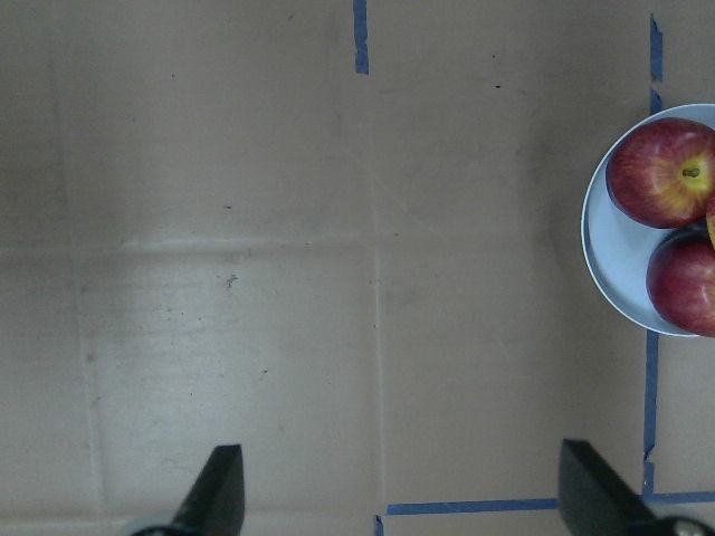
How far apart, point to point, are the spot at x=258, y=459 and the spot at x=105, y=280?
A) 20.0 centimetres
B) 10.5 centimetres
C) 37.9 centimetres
A
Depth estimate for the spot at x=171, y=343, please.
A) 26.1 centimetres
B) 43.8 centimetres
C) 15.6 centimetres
B
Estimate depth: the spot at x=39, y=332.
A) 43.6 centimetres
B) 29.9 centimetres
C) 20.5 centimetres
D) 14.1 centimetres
A
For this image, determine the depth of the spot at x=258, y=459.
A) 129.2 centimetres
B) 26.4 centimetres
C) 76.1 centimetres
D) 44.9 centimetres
D
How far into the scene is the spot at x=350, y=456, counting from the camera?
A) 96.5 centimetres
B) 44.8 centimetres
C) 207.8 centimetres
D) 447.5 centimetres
B
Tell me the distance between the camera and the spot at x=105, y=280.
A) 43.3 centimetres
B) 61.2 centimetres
A
